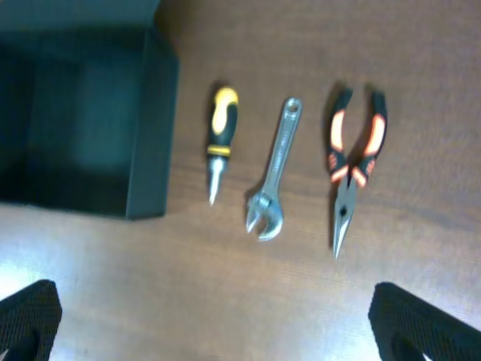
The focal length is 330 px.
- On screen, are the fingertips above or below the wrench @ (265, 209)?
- In the 2D image, the fingertips are below the wrench @ (265, 209).
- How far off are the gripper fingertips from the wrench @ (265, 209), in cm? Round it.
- approx 25cm
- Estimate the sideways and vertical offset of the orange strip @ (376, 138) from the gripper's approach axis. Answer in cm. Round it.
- The in-plane displacement from the gripper axis to the orange strip @ (376, 138) amounts to 15cm to the right and 2cm down.
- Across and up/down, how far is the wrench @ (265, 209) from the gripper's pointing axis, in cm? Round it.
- In the gripper's own frame, pointing the fingers straight at the wrench @ (265, 209) calls for a shift of 5cm to the right and 10cm down.
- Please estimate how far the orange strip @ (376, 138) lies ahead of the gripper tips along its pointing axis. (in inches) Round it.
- Around 9in to go.
